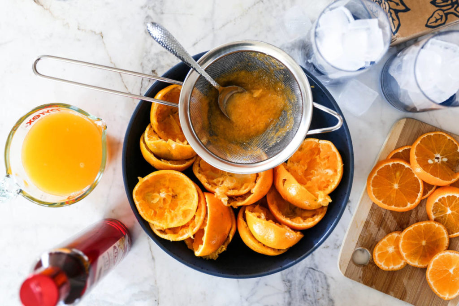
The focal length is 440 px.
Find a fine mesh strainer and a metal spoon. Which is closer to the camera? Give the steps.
Fine mesh strainer: pixel (201, 88), depth: about 48.8 cm
Metal spoon: pixel (190, 62), depth: about 43.0 cm
Comparison: 43.0 < 48.8
Closer to the camera: metal spoon
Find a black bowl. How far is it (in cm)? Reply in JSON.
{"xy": [237, 249], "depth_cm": 54.5}
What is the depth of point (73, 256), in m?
0.432
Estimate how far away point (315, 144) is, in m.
0.530
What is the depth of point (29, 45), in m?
0.582
